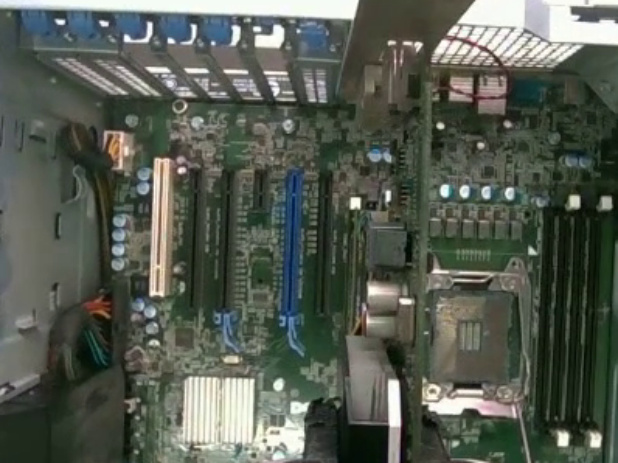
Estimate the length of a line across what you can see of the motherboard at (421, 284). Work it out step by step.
Physical size ≈ 30.8 cm
Endpoints: (127, 301), (609, 274)
Size in pixels = √((609 - 127)² + (301 - 274)²) = 483 px
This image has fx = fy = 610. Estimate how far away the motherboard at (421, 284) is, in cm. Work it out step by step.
Depth = focal length × physical size / size in pixels = 610 × 30.8 / 483 = 38.9 cm
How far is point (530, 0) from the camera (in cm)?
24.4
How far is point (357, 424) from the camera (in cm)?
11.7
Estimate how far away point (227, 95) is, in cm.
37.4
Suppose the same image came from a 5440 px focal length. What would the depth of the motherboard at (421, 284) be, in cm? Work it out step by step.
Depth = focal length × physical size / size in pixels = 5440 × 30.8 / 483 = 346.9 cm
